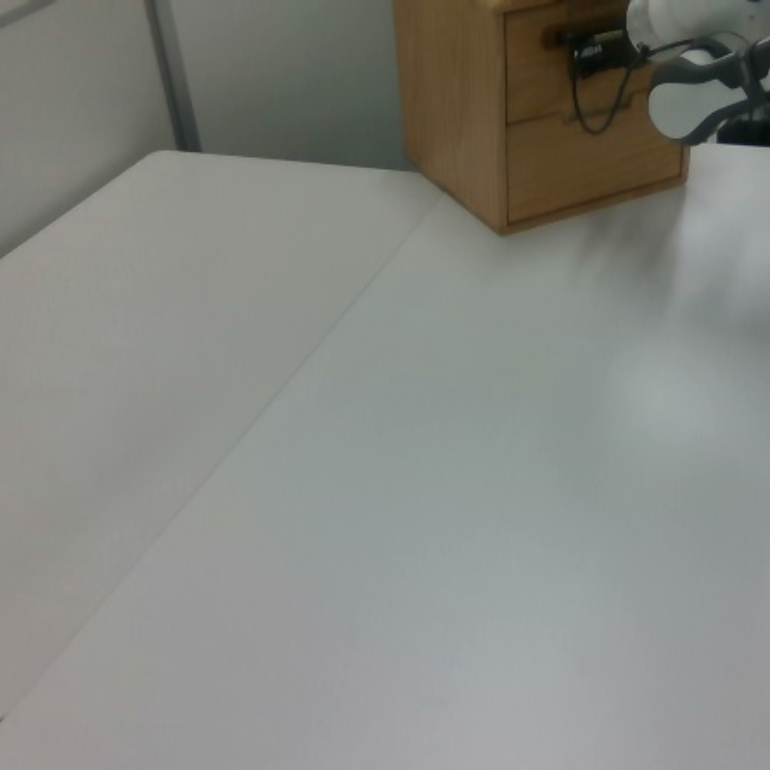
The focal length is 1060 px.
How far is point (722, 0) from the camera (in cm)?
116.9
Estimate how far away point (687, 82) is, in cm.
117.6
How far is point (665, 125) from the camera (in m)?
1.22
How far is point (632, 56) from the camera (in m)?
1.34
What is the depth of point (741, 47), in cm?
120.4
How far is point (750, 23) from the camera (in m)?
1.19
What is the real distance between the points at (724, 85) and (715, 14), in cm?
10.5
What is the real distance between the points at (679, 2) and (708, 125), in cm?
15.2
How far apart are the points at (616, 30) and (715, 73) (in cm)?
23.8
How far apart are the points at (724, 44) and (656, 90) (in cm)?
9.3
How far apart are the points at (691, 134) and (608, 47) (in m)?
0.22
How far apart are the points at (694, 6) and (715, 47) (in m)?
0.05
